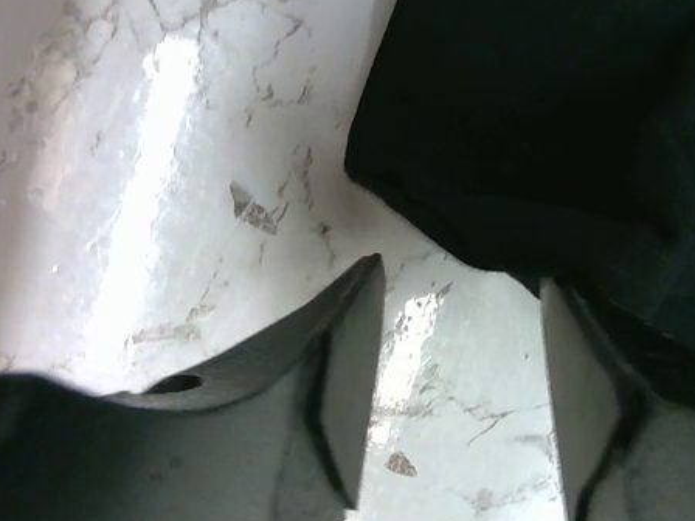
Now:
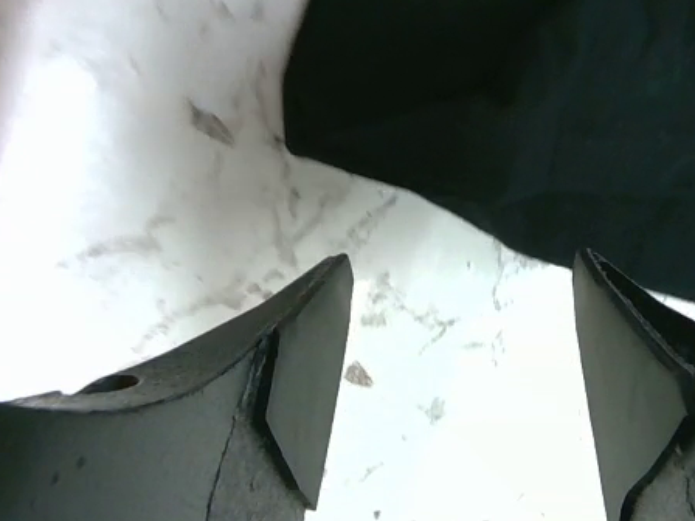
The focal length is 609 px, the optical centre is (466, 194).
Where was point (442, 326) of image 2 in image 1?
[494, 418]
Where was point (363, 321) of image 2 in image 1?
[409, 411]
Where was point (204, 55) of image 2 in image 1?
[248, 142]
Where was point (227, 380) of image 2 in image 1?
on the gripper
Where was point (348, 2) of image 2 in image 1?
[404, 83]
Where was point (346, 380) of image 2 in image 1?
[388, 469]
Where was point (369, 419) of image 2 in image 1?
[410, 508]
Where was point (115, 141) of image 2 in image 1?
[156, 231]
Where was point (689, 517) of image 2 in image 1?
on the gripper
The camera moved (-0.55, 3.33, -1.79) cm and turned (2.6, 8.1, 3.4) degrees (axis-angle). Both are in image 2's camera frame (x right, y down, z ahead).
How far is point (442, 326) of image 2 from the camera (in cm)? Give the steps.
Same point in image 1: (494, 418)
Lens distortion: small
Corrected for the turn = (494, 418) rotated by (-2.6, -8.1, -3.4) degrees = (422, 451)
Parallax in y = 451 − 326 = 125 px
Pixels from centre = 451 − 194 = 257 px
Depth = (focal length × move down − pixels from centre × move ahead) ÷ parallax = (609 × 3.33 − 257 × (-1.79)) ÷ 125 = (2027.97 − (-460.03)) ÷ 125 = 2488 ÷ 125 = 19.9 cm
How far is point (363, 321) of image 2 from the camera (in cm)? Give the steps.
Same point in image 1: (409, 411)
Lens distortion: small
Corrected for the turn = (409, 411) rotated by (-2.6, -8.1, -3.4) degrees = (333, 454)
Parallax in y = 454 − 321 = 133 px
Pixels from centre = 454 − 194 = 260 px
Depth = (focal length × move down − pixels from centre × move ahead) ÷ parallax = (609 × 3.33 − 260 × (-1.79)) ÷ 133 = (2027.97 − (-465.4)) ÷ 133 = 2493.37 ÷ 133 = 18.7 cm
